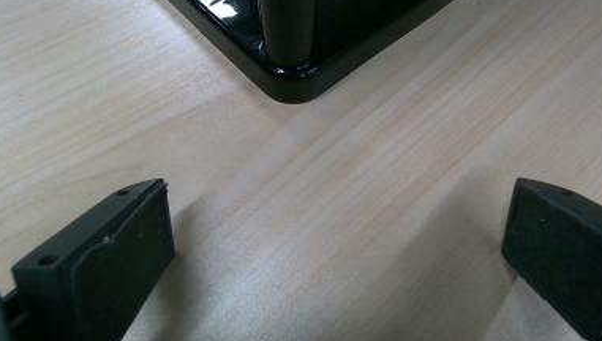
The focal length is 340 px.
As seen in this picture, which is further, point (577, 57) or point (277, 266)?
point (577, 57)

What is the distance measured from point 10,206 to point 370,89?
12.0cm

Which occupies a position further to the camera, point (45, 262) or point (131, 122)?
point (131, 122)

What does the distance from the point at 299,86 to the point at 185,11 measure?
6.1 cm

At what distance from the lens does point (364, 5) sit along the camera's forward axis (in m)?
0.123

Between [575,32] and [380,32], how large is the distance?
8.4 centimetres

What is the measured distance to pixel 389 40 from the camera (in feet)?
0.420

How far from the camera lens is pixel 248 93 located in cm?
12.1

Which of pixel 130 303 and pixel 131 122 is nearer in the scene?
pixel 130 303

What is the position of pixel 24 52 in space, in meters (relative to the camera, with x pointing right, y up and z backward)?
(-0.104, 0.044, -0.129)

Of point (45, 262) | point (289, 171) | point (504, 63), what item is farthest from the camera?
point (504, 63)

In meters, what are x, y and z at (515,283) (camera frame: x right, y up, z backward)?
(0.059, -0.031, -0.093)

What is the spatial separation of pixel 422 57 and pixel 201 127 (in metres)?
0.085

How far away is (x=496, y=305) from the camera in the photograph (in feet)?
0.297

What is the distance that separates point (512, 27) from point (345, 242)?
0.373ft

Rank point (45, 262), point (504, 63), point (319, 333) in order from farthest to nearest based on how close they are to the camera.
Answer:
point (504, 63)
point (319, 333)
point (45, 262)

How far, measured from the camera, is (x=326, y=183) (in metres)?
0.106

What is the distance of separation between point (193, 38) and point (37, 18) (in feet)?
0.213

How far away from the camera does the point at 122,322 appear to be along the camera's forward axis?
2.62 inches

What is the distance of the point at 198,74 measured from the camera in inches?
4.90

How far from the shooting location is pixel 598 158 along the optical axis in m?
0.110

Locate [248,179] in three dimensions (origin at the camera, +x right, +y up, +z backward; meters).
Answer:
(-0.016, -0.003, -0.106)

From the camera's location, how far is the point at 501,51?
0.428ft
